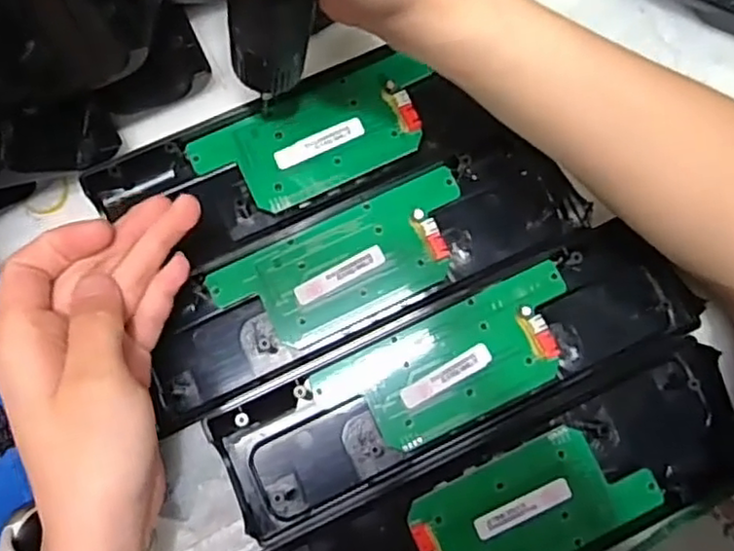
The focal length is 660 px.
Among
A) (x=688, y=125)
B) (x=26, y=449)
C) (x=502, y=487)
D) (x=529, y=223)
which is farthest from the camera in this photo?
(x=529, y=223)

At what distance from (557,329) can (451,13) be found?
0.180 m

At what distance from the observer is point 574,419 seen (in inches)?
13.05

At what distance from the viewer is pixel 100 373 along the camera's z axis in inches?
9.57

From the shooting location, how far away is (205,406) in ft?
1.098

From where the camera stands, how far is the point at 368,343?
33.3cm

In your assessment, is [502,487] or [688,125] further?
[502,487]

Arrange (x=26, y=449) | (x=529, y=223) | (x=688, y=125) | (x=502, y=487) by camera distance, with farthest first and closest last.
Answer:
(x=529, y=223) > (x=502, y=487) > (x=688, y=125) > (x=26, y=449)

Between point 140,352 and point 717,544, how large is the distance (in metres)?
0.558

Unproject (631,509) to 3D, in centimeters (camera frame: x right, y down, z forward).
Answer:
(12.7, 11.3, 31.8)

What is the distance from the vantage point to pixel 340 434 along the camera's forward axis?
0.330m

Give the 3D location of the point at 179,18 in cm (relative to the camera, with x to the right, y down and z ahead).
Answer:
(-9.8, -13.4, 34.4)

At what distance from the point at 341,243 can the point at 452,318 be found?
69 mm

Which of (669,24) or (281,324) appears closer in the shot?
(281,324)

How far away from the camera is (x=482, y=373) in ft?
1.076

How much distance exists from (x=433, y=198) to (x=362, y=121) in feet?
0.186

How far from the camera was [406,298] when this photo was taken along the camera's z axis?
338mm

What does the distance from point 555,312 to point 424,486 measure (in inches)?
4.36

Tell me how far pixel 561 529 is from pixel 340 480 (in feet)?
0.356

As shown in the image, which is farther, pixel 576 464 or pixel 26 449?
pixel 576 464

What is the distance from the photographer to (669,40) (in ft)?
1.225

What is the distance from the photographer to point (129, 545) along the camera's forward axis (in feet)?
0.817

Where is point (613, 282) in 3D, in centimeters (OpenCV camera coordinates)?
(13.0, 0.4, 34.7)
